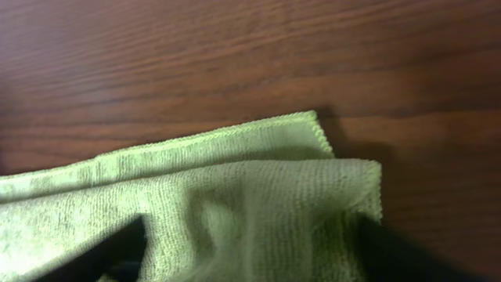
(1) what depth is the green cloth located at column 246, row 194 at
Roughly is fine.
Solution: 0.10 metres
